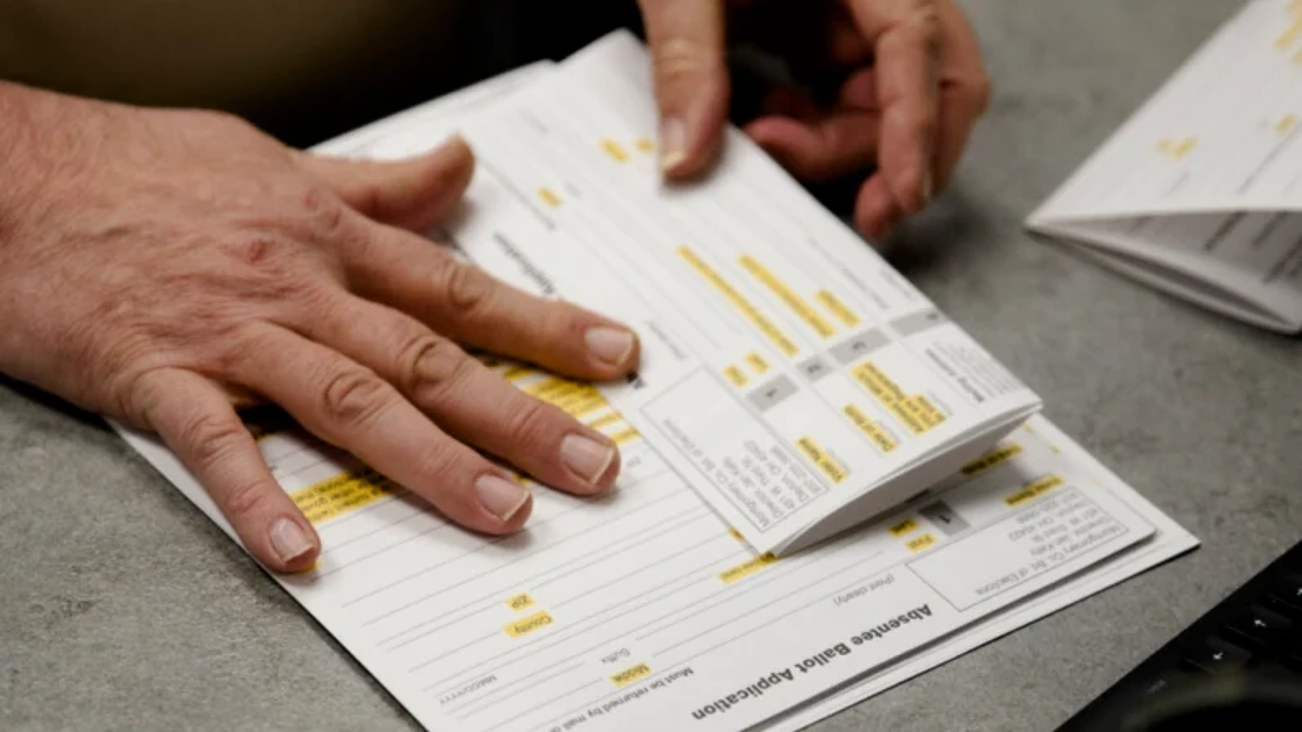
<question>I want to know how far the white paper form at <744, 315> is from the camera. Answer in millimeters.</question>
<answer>708 millimeters</answer>
